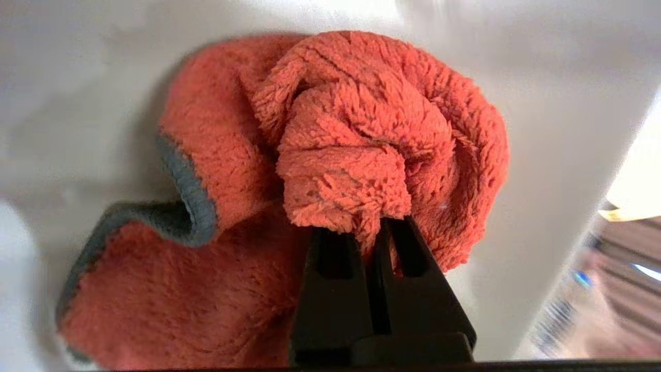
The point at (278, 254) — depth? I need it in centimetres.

11.2cm

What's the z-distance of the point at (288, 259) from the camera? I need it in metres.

0.113m

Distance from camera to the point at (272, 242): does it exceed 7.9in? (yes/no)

No

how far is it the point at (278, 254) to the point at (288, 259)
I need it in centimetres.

0.4cm

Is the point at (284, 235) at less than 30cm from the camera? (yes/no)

Yes

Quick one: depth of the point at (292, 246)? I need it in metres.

0.113m

